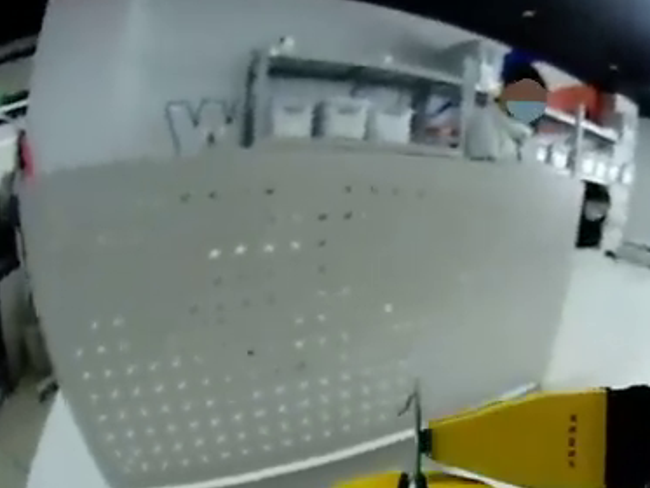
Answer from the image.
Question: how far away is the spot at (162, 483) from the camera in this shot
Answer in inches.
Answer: 14.0 in.

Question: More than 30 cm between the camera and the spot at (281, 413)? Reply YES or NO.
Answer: YES.

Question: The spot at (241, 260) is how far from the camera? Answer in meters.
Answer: 0.343 m.

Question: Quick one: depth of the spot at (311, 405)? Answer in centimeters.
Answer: 40.2 cm.

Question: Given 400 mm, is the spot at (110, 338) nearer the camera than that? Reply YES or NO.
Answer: YES.

